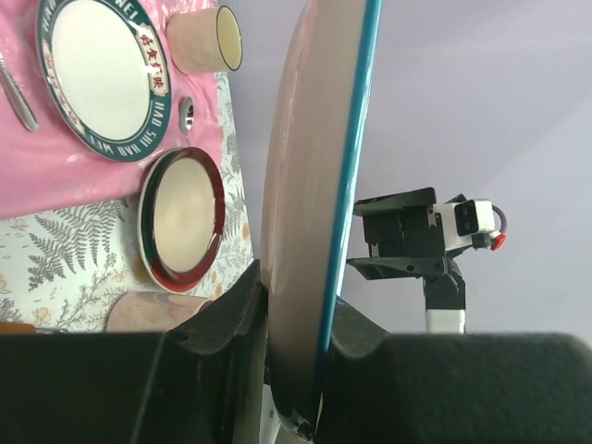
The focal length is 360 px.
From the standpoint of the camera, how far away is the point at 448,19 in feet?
2.089

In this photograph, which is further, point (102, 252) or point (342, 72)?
point (102, 252)

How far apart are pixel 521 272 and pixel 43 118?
0.875 meters

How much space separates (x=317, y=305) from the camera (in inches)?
3.17

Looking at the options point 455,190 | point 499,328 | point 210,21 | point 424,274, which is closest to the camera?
point 424,274

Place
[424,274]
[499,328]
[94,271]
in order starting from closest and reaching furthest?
[94,271], [424,274], [499,328]

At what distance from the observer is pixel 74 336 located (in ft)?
0.111

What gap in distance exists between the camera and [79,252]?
390 millimetres

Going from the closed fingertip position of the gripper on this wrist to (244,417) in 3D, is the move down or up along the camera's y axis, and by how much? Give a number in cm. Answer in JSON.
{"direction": "down", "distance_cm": 1.9}

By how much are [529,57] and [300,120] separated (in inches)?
29.17

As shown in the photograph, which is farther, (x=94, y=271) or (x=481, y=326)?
(x=481, y=326)

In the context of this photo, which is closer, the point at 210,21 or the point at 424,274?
the point at 424,274

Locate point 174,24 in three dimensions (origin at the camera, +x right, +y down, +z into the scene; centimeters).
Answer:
(-16.4, -28.7, 51.3)

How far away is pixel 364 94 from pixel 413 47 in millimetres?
703

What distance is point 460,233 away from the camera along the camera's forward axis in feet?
1.470

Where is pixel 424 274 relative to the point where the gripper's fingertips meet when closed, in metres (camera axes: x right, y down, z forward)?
(0.167, 0.042, 0.294)

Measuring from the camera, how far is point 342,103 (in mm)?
71

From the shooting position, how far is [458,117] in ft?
2.266

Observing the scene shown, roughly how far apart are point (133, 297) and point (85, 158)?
0.174m

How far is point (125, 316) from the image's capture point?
0.427 meters

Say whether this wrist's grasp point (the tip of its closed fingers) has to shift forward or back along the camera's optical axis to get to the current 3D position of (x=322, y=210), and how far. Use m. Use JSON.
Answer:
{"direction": "back", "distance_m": 0.074}

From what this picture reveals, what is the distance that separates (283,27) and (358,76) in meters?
0.735

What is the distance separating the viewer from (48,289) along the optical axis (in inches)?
14.02

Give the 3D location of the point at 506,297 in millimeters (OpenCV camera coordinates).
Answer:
(488, 161, 805)

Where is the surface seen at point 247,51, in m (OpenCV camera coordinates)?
(-0.085, -0.358, 0.743)

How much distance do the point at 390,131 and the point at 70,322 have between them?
0.634 meters

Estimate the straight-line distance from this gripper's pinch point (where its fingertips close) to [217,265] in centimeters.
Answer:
58.4
